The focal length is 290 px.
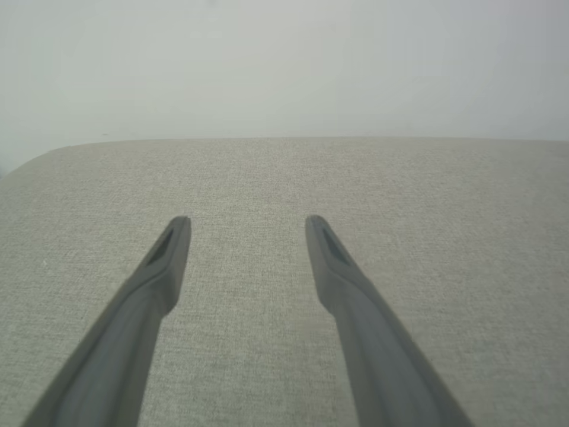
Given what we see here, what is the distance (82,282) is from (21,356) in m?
0.054

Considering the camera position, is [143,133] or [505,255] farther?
[143,133]

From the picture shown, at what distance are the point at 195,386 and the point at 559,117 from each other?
0.784 metres

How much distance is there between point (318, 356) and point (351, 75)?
506 mm

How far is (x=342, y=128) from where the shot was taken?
0.594 m

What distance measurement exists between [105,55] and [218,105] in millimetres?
226

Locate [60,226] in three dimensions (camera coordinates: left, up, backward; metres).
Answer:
(0.201, -0.012, -0.240)

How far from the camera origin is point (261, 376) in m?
0.154

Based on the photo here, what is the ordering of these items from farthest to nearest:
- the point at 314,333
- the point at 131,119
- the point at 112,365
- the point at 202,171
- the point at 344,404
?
the point at 131,119 > the point at 202,171 > the point at 314,333 > the point at 344,404 > the point at 112,365

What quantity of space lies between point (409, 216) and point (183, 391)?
209 mm

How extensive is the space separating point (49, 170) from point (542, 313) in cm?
49.3

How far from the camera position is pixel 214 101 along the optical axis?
55.4 centimetres

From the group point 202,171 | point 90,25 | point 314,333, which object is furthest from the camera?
point 90,25

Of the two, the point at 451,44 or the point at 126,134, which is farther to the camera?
the point at 126,134

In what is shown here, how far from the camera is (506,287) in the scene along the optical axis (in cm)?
19.8

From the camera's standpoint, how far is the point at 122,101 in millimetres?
549

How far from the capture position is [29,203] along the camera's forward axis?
273mm

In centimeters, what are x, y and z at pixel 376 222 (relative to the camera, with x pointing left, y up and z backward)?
(-7.4, -0.7, -24.5)

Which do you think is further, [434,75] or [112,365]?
[434,75]

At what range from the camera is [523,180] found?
303 mm

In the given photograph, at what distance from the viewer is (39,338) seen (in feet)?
0.533

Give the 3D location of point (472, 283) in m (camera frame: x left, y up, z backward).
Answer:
(-0.122, -0.046, -0.200)

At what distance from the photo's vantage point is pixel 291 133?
597mm
